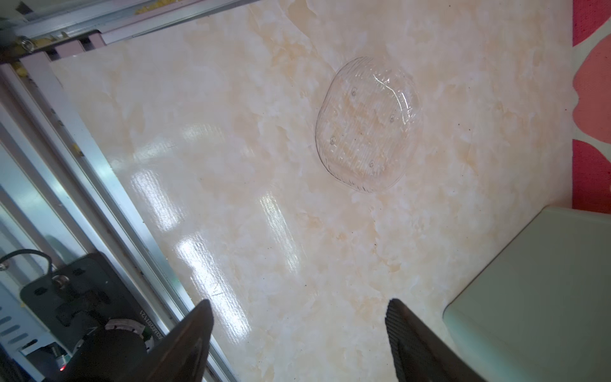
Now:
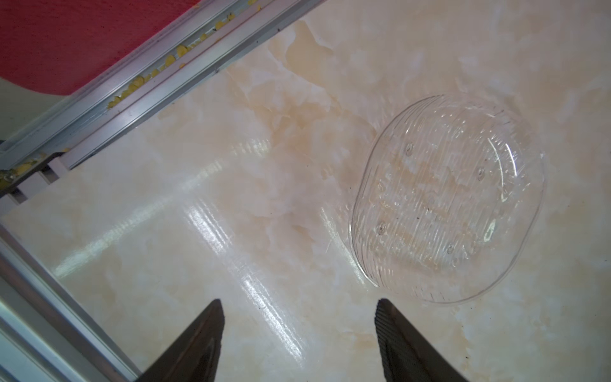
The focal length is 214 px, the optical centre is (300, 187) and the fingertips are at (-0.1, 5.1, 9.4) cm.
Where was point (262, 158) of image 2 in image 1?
[263, 72]
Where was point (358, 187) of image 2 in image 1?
[320, 108]
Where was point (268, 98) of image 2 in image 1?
[273, 33]
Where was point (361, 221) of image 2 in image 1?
[321, 133]
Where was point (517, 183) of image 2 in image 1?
[411, 130]
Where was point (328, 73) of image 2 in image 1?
[312, 28]
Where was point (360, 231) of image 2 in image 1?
[319, 140]
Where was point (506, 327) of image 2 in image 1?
[399, 227]
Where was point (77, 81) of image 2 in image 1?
out of view
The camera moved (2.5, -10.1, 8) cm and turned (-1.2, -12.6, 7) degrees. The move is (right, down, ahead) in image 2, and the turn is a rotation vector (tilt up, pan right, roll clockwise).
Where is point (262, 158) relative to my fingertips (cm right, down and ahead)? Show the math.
In image 1: (263, 72)
Lens distortion: small, but non-square pixels can throw off triangulation
Estimated depth ≈ 15.8 cm
Right of the camera = (x − centre x) × depth ÷ focal length = (262 − 300) × 15.8 ÷ 214 = -2.8 cm
Down from the camera = (y − centre y) × depth ÷ focal length = (158 − 187) × 15.8 ÷ 214 = -2.1 cm
Offset = (right, down, depth) − fingertips = (-2.8, -2.1, 15.8) − (-0.1, 5.1, 9.4) = (-2.7, -7.2, 6.4) cm
If I closed now, would that point be between the fingertips? no
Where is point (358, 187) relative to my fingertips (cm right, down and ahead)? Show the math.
In image 1: (320, 108)
Lens distortion: small, but non-square pixels can throw off triangulation
Estimated depth ≈ 16.8 cm
Right of the camera = (x − centre x) × depth ÷ focal length = (358 − 300) × 16.8 ÷ 214 = 4.6 cm
Down from the camera = (y − centre y) × depth ÷ focal length = (187 − 187) × 16.8 ÷ 214 = 0.0 cm
Offset = (right, down, depth) − fingertips = (4.6, 0.0, 16.8) − (-0.1, 5.1, 9.4) = (4.7, -5.1, 7.4) cm
If I closed now, would that point be between the fingertips? no
